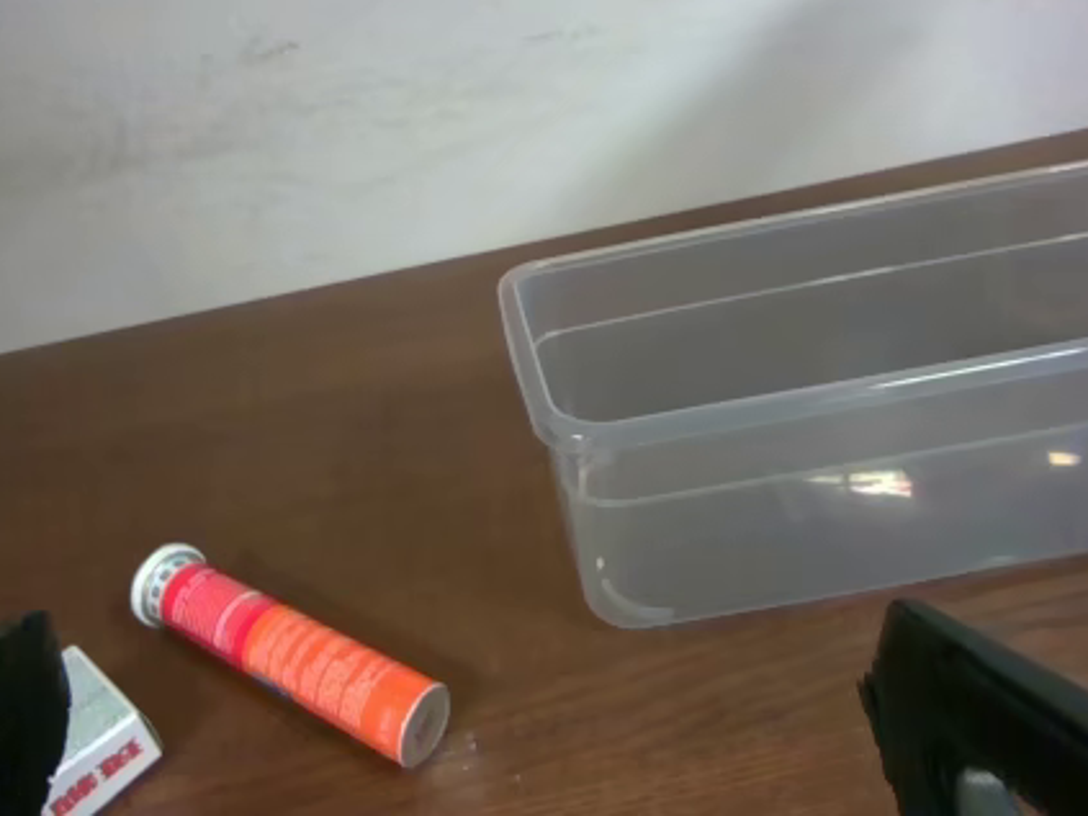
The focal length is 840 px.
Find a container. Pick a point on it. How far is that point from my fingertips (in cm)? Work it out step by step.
Where the fingertips would meet: at (469, 650), depth ~ 9.5 cm
Container: at (842, 420), depth ~ 25.4 cm
Ahead = object depth - fingertip depth = 25.4 - 9.5 = 15.9 cm
Right of the fingertips ~ 11.2 cm
Down from the fingertips ~ -1.3 cm
Straight-line distance = sqrt(ahead**2 + right**2 + down**2) = sqrt(15.9**2 + 11.2**2 + (-1.3)**2) = 19.5 cm
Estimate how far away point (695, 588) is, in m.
0.290
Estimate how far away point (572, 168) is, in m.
0.614
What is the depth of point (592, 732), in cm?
27.0
